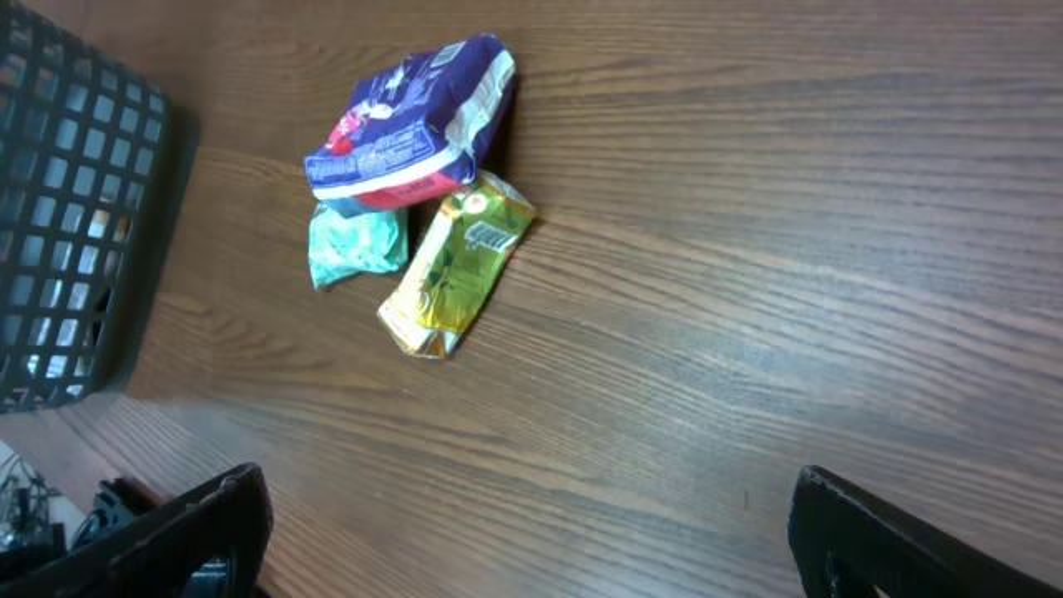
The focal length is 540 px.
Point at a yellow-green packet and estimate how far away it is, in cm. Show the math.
Pixel: (455, 264)
Edge pixels: (405, 351), (505, 182)
Apparent size = √((505 - 405)² + (351 - 182)²) = 196 px
Physical size ≈ 13.5 cm
Distance from the camera = focal length × physical size / apparent size = 540 × 13.5 / 196 = 37.2 cm
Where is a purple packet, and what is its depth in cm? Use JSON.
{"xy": [412, 123], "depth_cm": 32.6}
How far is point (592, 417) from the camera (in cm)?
35.8
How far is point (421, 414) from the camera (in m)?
0.417
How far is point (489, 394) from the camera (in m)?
0.394
